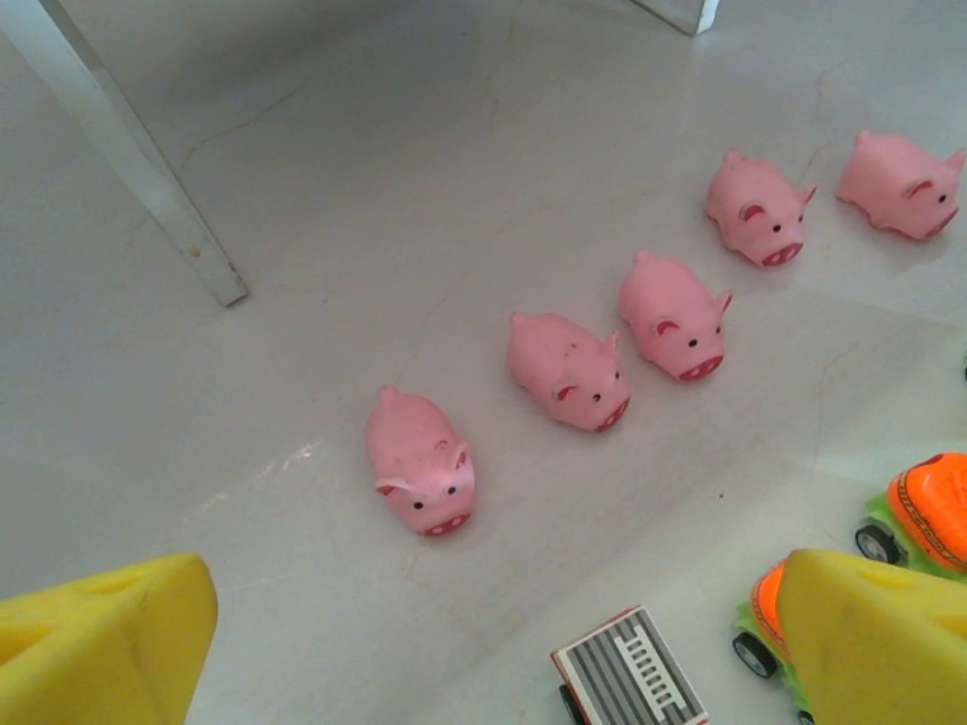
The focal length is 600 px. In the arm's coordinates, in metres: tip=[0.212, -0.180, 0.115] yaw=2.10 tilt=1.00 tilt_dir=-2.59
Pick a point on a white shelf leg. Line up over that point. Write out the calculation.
White shelf leg: pixel (41, 30)
Spot straight below the gripper: (508, 650)
Gap right in the picture: about -0.117 m
Gap up in the picture: about 0.135 m
Picture right, in the arm's axes = (cos(yaw), sin(yaw)) = (cos(2.10), sin(2.10)) = (-0.505, 0.863)
Picture up, in the arm's axes = (-sin(yaw), cos(yaw)) = (-0.863, -0.505)
Move = gap right * picture right + gap up * picture up = -0.117 * (-0.505, 0.863) + 0.135 * (-0.863, -0.505) = (-0.057, -0.169) m
New position = tip + move = (0.212, -0.180) + (-0.057, -0.169) = (0.155, -0.349) m
Length of the move = sqrt((-0.057)^2 + (-0.169)^2) = 0.178 m
Lined up before moving (within 0.02 m)? 0.178 >= 0.02, so no
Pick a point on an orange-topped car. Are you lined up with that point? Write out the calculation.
Orange-topped car: pixel (914, 527)
Spot straight below the gripper: (508, 650)
Gap right in the picture: about 0.117 m
Gap up in the picture: about 0.028 m
Picture right, in the arm's axes = (cos(yaw), sin(yaw)) = (cos(2.10), sin(2.10)) = (-0.505, 0.863)
Picture up, in the arm's axes = (-sin(yaw), cos(yaw)) = (-0.863, -0.505)
Move = gap right * picture right + gap up * picture up = 0.117 * (-0.505, 0.863) + 0.028 * (-0.863, -0.505) = (-0.083, 0.087) m
New position = tip + move = (0.212, -0.180) + (-0.083, 0.087) = (0.129, -0.093) m
Length of the move = sqrt((-0.083)^2 + 0.087^2) = 0.120 m
Lined up (within 0.02 m)? 0.120 >= 0.02, so no
